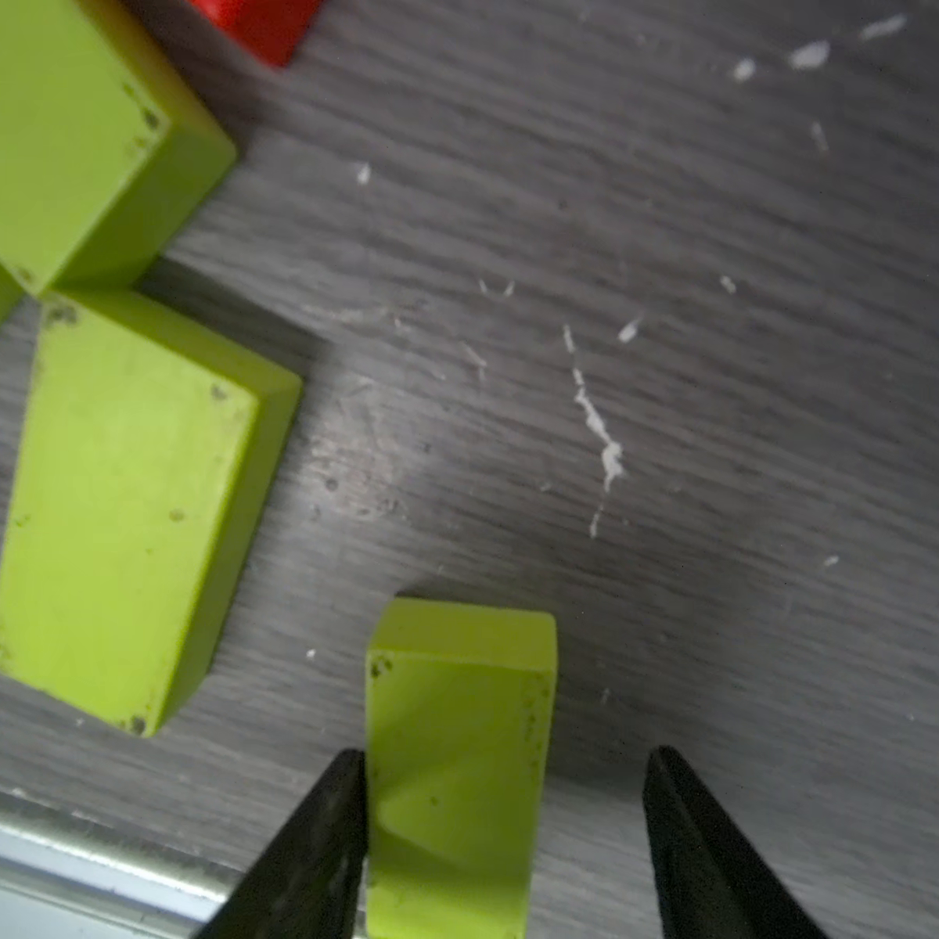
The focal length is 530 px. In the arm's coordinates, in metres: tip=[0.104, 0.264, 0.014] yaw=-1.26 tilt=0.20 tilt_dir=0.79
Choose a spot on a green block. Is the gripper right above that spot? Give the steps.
Green block: pixel (460, 689)
Where the gripper would land: (519, 773)
Error right in the picture ≈ -0.008 m
Error up in the picture ≈ 0.024 m
Picture right, in the arm's axes = (cos(yaw), sin(yaw)) = (cos(-1.26), sin(-1.26)) = (0.306, -0.952)
Picture up, in the arm's axes = (-sin(yaw), cos(yaw)) = (0.952, 0.306)
Move = error right × picture right + error up × picture up = -0.008 × (0.306, -0.952) + 0.024 × (0.952, 0.306) = (0.020, 0.015) m
New position = tip + move = (0.104, 0.264) + (0.020, 0.015) = (0.124, 0.279) m
Length of the move = √(0.020² + 0.015²) = 0.025 m
Lined up (within 0.02 m)? 0.025 ≥ 0.02, so no
